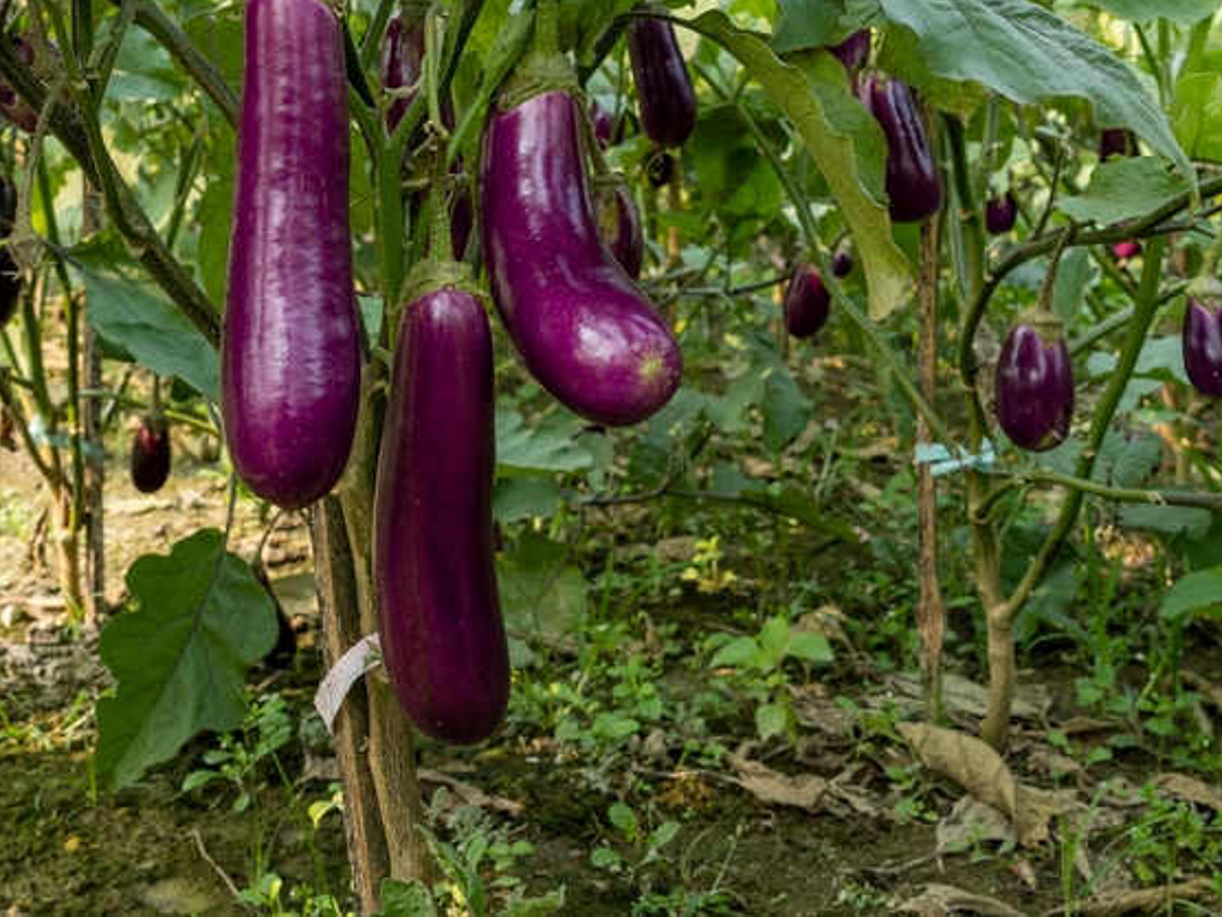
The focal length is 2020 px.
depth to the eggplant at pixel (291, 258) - 79.4 centimeters
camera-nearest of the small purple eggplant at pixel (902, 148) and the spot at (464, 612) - the spot at (464, 612)
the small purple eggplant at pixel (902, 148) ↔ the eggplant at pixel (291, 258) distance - 63.9 centimeters
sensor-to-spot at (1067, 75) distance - 106.6 centimeters
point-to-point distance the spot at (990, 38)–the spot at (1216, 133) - 47.0 centimeters
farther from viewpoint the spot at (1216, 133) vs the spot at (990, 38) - the spot at (1216, 133)
